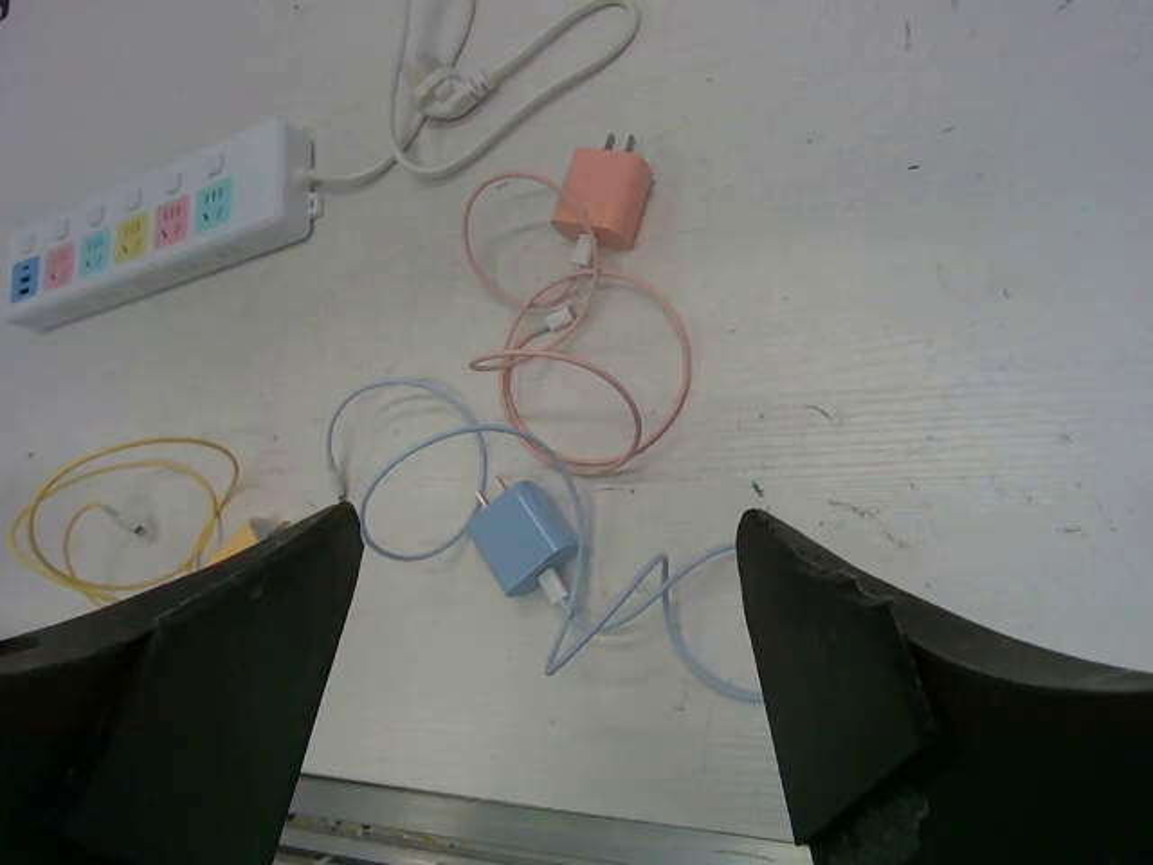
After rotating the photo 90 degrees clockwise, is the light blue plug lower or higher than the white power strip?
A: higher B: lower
B: lower

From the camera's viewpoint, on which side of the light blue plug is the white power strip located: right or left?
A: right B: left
B: left

